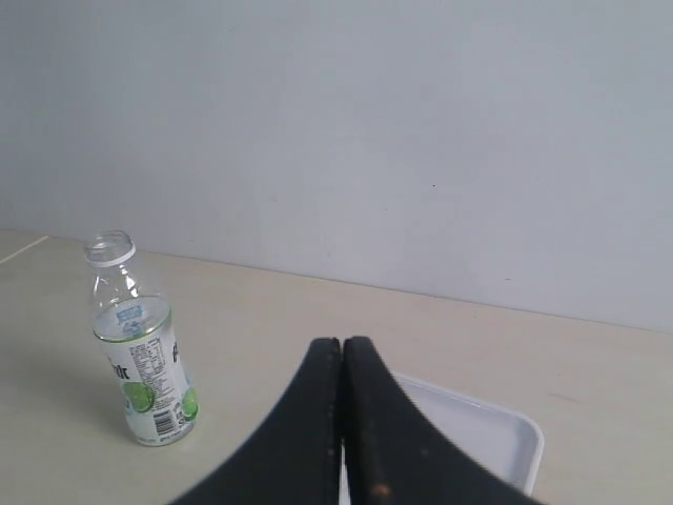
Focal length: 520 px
Tell me the distance from the viewpoint to the point at x=271, y=194.
74.6 cm or so.
I want to know how far the bottle @ x=138, y=347 is from the point at x=79, y=345.
Around 26.7 cm.
Report the depth value at the bottle @ x=138, y=347.
Roughly 47.6 cm from the viewpoint.
